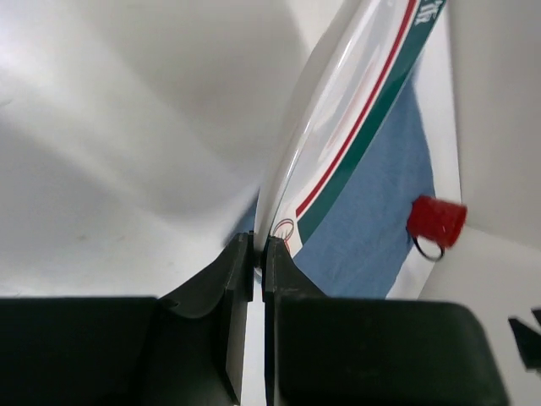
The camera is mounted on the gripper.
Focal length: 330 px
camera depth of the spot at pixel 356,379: 3.0 cm.
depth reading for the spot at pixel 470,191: 88.2 cm.
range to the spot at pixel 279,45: 28.7 cm.
